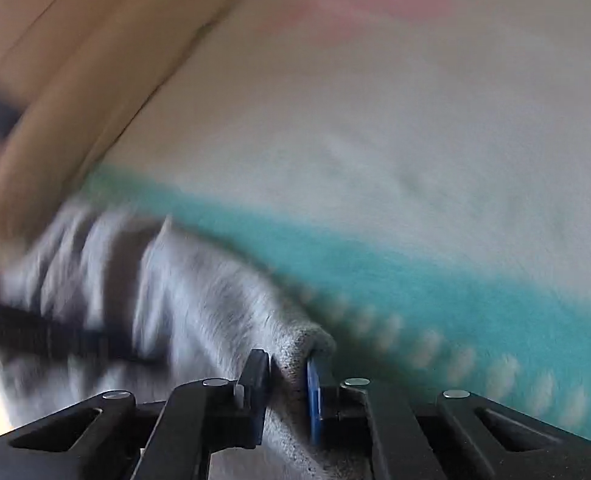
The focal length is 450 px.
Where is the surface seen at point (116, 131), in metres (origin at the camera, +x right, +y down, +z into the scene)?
(-0.238, -0.148, 0.562)

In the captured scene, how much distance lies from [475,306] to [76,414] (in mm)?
164

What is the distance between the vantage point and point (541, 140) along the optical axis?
20.6 centimetres

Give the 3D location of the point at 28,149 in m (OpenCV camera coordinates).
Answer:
(-0.354, -0.125, 0.522)

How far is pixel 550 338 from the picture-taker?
159 millimetres

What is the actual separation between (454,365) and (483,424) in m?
0.105

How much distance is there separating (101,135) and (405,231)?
0.474m

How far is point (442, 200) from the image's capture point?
0.225 m

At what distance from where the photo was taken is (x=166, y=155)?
0.434m

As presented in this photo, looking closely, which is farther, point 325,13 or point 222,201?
point 325,13

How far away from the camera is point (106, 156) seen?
537 millimetres

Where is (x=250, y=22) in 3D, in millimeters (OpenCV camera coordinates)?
(-53, -264, 502)

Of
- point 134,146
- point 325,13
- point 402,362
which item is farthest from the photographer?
point 134,146

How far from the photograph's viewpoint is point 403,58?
0.995 ft

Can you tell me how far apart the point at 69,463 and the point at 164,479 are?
16 millimetres

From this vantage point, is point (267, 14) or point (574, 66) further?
point (267, 14)

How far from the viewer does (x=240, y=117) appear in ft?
1.278

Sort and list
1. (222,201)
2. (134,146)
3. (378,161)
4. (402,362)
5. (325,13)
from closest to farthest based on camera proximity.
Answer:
(402,362) → (378,161) → (222,201) → (325,13) → (134,146)

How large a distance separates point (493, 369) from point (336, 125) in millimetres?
197

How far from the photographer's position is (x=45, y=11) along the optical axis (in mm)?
710

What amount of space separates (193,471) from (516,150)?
216 millimetres

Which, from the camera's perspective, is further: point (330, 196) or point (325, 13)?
point (325, 13)

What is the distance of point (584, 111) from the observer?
0.198m
